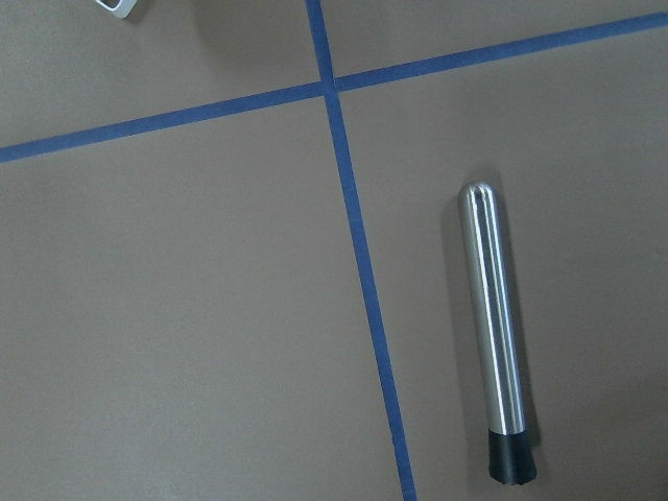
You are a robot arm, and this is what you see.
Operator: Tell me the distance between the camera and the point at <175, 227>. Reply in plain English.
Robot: The point at <175, 227> lies at roughly 34.3 cm from the camera.
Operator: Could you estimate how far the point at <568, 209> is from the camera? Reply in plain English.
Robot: The distance between the lens and the point at <568, 209> is 34.0 cm.
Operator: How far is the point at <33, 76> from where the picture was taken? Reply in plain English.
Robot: The camera depth at the point at <33, 76> is 33.3 cm.
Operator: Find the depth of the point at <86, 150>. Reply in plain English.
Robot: From the viewpoint of this photo, the point at <86, 150> is 33.8 cm away.
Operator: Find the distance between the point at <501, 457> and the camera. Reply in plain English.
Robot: Relative to the camera, the point at <501, 457> sits at a depth of 33.9 cm.
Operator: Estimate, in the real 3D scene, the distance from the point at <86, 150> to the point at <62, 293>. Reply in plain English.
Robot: In the real scene, the point at <86, 150> and the point at <62, 293> are separated by 10.4 cm, point to point.
